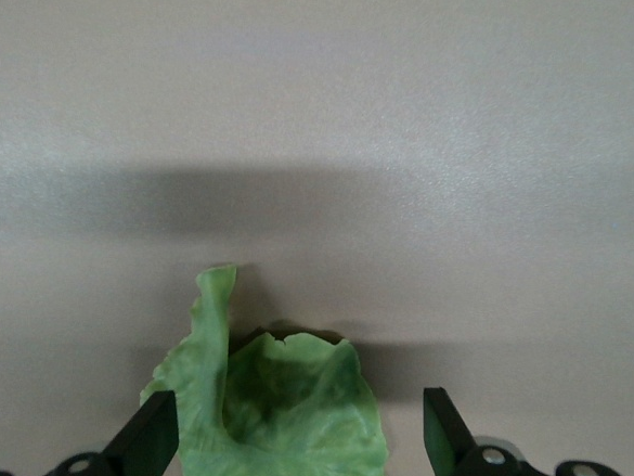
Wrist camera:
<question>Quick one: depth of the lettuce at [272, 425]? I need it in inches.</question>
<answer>7.1 in.</answer>
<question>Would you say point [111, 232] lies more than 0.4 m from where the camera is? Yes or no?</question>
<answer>No.</answer>
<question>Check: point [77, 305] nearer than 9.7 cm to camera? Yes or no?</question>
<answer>No.</answer>
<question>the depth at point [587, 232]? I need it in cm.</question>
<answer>17.6 cm.</answer>
